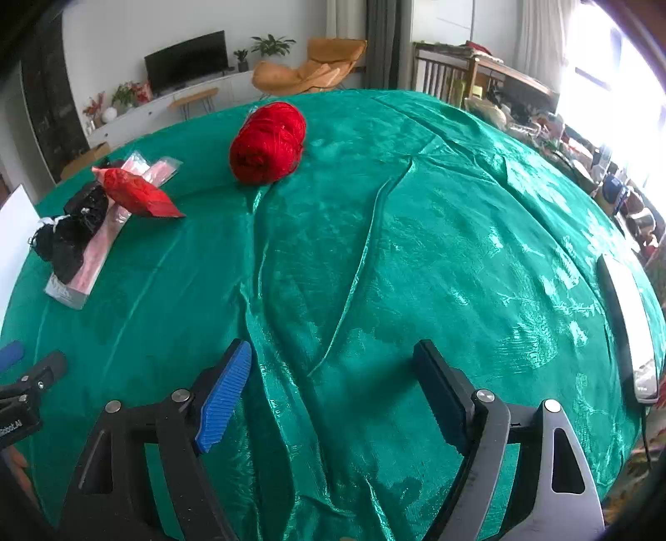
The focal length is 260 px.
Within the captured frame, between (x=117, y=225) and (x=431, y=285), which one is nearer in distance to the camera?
(x=431, y=285)

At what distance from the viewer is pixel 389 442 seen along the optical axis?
0.275 ft

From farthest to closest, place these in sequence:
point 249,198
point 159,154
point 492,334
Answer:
point 159,154
point 249,198
point 492,334

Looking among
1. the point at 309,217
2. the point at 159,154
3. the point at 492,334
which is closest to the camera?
the point at 492,334

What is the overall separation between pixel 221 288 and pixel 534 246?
0.724ft

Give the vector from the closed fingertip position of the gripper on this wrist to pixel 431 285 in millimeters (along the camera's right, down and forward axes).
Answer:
(54, -31, 2)

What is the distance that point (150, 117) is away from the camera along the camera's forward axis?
1714 mm

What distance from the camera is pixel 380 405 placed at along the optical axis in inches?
3.72

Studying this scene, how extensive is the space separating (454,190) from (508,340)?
0.14 metres

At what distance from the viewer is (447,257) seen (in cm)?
14.4

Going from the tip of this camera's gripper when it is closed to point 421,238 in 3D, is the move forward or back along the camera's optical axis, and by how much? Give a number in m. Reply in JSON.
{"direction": "forward", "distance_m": 0.025}

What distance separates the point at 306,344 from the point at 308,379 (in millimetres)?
17

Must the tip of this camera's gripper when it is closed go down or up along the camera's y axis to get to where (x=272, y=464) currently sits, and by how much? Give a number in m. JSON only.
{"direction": "down", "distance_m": 0.037}

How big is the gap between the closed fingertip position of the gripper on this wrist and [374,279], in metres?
0.04

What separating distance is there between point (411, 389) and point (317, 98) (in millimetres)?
483

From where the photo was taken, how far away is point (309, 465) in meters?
0.08

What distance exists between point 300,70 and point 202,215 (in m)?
2.07

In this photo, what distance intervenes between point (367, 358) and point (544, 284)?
0.13 metres

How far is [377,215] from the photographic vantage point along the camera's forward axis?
169mm

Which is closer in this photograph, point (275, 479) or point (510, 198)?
point (275, 479)

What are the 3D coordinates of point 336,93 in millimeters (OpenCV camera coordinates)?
(14, -364, 419)

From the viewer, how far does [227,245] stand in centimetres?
15.9

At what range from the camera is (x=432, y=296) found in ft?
0.42

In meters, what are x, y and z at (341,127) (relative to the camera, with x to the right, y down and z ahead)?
(0.015, -0.183, 0.279)

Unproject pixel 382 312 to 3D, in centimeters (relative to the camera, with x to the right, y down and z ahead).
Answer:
(2.6, 1.8, 12.2)

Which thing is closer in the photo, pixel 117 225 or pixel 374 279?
pixel 374 279

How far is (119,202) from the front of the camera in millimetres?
155
